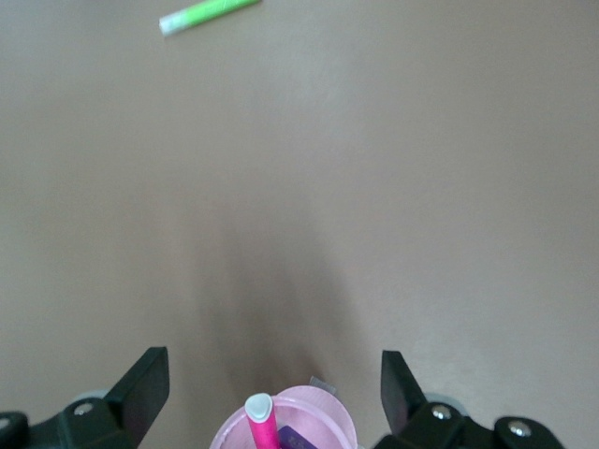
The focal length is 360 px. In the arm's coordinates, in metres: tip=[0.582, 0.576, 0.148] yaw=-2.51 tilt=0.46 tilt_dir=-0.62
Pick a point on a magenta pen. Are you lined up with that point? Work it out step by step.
Magenta pen: at (262, 423)
Spot straight below the gripper: (317, 352)
Gap right in the image ≈ -0.018 m
Gap up in the image ≈ -0.035 m
Image right, in the arm's axes = (cos(yaw), sin(yaw)) = (cos(-2.51), sin(-2.51)) = (-0.807, -0.590)
Image up, in the arm's axes = (-sin(yaw), cos(yaw)) = (0.590, -0.807)
Move = gap right × image right + gap up × image up = -0.018 × (-0.807, -0.590) + (-0.035) × (0.590, -0.807) = (-0.006, 0.039) m
Goal = tip + move = (0.582, 0.576) + (-0.006, 0.039) = (0.576, 0.615) m
Length of the move = √((-0.006)² + 0.039²) = 0.039 m
Lined up (within 0.02 m)? 0.039 ≥ 0.02, so no
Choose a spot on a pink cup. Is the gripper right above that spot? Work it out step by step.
Pink cup: at (284, 423)
Spot straight below the gripper: (317, 352)
Gap right in the image ≈ -0.011 m
Gap up in the image ≈ -0.040 m
Image right, in the arm's axes = (cos(yaw), sin(yaw)) = (cos(-2.51), sin(-2.51)) = (-0.807, -0.590)
Image up, in the arm's axes = (-sin(yaw), cos(yaw)) = (0.590, -0.807)
Move = gap right × image right + gap up × image up = -0.011 × (-0.807, -0.590) + (-0.040) × (0.590, -0.807) = (-0.015, 0.039) m
Goal = tip + move = (0.582, 0.576) + (-0.015, 0.039) = (0.567, 0.615) m
Length of the move = √((-0.015)² + 0.039²) = 0.042 m
Lined up (within 0.02 m)? 0.042 ≥ 0.02, so no
